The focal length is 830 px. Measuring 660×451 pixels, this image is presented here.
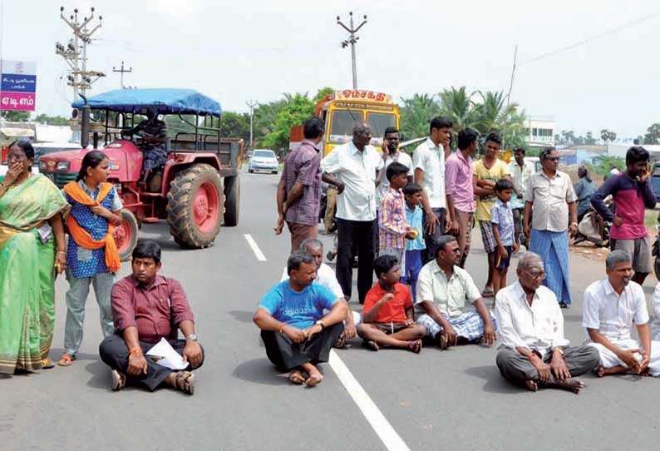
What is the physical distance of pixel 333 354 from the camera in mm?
6754

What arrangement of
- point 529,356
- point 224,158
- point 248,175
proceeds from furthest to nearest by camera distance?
point 248,175
point 224,158
point 529,356

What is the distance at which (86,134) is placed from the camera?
12398 mm

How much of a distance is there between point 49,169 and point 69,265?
623cm

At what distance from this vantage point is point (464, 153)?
891 centimetres

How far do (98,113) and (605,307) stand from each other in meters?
10.4

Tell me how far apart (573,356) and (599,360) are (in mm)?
257

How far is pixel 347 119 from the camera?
21.0m

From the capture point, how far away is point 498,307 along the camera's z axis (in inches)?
243

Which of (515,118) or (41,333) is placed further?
(515,118)

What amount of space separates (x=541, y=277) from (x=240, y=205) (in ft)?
56.2

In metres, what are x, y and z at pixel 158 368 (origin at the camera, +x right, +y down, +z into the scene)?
(-1.17, 0.97, 5.64)

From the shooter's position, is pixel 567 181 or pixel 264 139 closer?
pixel 567 181

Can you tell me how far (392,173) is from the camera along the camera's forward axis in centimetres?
817

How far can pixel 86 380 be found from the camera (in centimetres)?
588

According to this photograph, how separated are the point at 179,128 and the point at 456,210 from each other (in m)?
8.90

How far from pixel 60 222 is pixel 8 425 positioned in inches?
70.6

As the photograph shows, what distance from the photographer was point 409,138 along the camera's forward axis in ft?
164

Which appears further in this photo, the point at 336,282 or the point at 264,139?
the point at 264,139

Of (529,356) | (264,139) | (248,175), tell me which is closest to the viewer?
(529,356)

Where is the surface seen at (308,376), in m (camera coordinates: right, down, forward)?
(-0.15, 1.08, 5.93)

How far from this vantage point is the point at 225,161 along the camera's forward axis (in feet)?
54.3

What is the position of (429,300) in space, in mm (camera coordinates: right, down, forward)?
(848, 642, 7082)
